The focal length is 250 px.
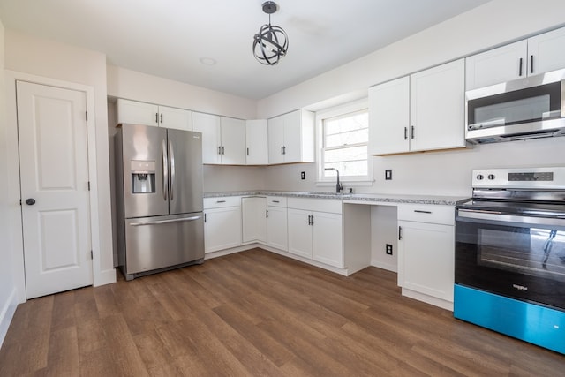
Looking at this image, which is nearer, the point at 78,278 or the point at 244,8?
the point at 244,8

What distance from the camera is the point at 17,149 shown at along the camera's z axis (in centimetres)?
236

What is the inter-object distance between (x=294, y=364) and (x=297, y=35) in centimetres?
274

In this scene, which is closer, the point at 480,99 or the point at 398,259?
the point at 480,99

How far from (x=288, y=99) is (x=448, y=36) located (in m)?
2.17

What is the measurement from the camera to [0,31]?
7.32 ft

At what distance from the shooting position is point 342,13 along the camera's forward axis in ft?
7.11

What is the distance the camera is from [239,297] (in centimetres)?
242

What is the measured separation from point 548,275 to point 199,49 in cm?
349

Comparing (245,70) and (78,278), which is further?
(245,70)

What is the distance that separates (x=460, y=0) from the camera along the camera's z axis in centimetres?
201

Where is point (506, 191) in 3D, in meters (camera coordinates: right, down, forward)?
(1.86, 0.02, 2.10)

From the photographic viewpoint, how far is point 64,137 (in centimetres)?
258

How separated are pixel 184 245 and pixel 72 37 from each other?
247 cm

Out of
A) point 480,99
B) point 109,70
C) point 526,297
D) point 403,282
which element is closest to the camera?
point 526,297

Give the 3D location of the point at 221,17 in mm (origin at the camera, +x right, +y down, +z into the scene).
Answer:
(-534, -1491, 2199)

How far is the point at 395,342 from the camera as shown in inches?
67.9

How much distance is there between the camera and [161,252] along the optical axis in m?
3.06

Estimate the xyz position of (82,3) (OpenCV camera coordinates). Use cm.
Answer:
(-159, -147, 201)

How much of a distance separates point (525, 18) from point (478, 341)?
2.36 metres

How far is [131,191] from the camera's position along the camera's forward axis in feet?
9.43

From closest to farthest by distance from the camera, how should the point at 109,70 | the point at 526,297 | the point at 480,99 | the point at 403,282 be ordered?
the point at 526,297 < the point at 480,99 < the point at 403,282 < the point at 109,70

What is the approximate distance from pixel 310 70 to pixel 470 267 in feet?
9.02
